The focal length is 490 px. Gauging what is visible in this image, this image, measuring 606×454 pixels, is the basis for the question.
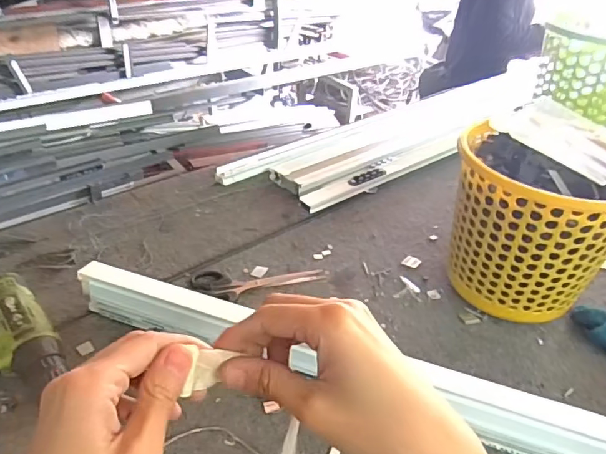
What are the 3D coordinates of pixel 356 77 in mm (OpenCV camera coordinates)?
(241, -679, 2253)

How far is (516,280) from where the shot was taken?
54.5 cm

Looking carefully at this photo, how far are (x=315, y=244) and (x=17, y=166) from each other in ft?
3.38

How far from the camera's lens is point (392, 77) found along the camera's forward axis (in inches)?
90.83

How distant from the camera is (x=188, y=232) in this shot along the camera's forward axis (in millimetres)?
738

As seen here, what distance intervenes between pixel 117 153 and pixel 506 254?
4.133 feet

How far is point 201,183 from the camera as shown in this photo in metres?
0.87

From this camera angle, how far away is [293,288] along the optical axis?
0.64 m

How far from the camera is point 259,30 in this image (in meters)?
2.17

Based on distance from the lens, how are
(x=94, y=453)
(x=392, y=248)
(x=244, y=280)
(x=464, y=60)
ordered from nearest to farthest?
1. (x=94, y=453)
2. (x=244, y=280)
3. (x=392, y=248)
4. (x=464, y=60)

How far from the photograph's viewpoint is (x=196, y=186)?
2.822 ft

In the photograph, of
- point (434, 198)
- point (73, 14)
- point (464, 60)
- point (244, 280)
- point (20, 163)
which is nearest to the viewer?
point (244, 280)

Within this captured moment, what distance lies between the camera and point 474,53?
151.2 cm

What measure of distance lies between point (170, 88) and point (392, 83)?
39.41 inches

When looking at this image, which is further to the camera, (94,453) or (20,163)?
(20,163)

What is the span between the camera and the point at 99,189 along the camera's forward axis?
53.33 inches

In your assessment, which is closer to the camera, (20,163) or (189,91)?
(20,163)

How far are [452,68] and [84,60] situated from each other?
4.234 ft

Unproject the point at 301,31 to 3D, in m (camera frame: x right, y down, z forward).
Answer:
(-0.012, -0.931, 2.361)

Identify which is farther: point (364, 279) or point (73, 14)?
point (73, 14)

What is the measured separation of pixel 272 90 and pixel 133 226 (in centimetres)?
153.5

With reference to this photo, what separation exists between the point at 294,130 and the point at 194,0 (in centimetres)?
63.9

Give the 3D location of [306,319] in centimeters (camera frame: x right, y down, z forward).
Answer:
(0.2, 4.4, 23.4)
